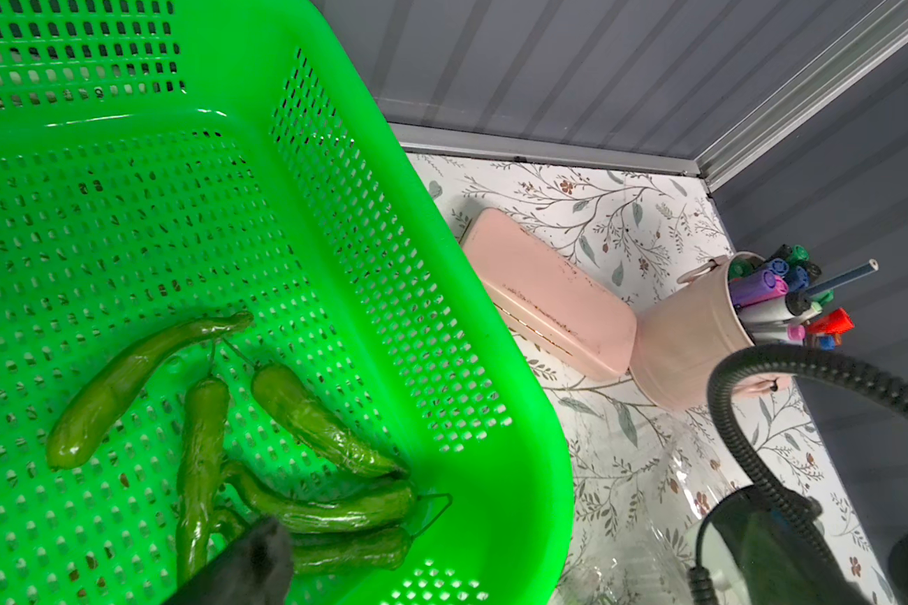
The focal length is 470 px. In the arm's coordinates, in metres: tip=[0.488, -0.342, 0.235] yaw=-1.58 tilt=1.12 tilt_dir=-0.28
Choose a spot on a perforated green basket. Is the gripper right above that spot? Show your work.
Perforated green basket: at (422, 259)
Spot straight below the gripper: (327, 573)
Gap right in the picture ≈ 0.010 m
Gap up in the picture ≈ 0.138 m
Picture right, in the arm's axes = (cos(yaw), sin(yaw)) = (cos(-1.58), sin(-1.58)) = (-0.009, -1.000)
Picture up, in the arm's axes = (-sin(yaw), cos(yaw)) = (1.000, -0.009)
Move = gap right · picture right + gap up · picture up = 0.010 · (-0.009, -1.000) + 0.138 · (1.000, -0.009) = (0.138, -0.011) m
Target = tip + move = (0.488, -0.342) + (0.138, -0.011) = (0.626, -0.353) m
Length of the move = √(0.138² + (-0.011)²) = 0.138 m
Lined up (within 0.02 m)? 0.138 ≥ 0.02, so no
